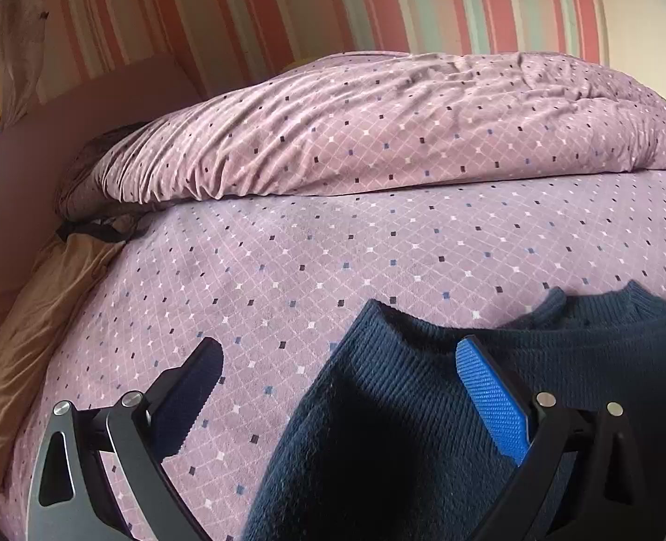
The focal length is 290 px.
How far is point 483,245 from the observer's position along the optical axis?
28.7 centimetres

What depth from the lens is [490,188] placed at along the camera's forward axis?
360 mm

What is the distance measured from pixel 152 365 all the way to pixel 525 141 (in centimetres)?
57.8

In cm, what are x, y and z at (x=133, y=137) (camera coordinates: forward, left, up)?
(52.6, 49.1, 31.9)

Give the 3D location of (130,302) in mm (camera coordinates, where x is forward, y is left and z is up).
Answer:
(381, 328, -54)

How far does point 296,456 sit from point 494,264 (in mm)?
251

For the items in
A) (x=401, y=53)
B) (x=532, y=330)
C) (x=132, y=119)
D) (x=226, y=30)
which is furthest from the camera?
(x=226, y=30)

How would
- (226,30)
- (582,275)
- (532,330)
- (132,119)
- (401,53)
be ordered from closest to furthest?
(532,330) → (582,275) → (401,53) → (132,119) → (226,30)

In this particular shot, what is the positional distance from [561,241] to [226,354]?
394 millimetres

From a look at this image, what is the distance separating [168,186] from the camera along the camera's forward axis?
48.1 centimetres

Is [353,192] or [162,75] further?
[162,75]

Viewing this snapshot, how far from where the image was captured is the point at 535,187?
0.34 m

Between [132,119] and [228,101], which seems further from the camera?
[132,119]

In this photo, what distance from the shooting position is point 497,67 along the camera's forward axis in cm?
39.7

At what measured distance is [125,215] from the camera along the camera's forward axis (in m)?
0.62

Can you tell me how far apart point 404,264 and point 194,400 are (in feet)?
0.84

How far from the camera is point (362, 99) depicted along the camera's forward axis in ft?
1.28

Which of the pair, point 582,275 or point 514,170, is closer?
point 582,275

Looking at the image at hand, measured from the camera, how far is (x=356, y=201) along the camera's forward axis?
41.9 centimetres

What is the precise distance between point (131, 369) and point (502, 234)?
18.95 inches

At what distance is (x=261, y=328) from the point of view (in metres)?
0.29

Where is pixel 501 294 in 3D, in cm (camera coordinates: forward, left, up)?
(23.7, -15.8, -2.4)

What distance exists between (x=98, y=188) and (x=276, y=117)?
0.53m
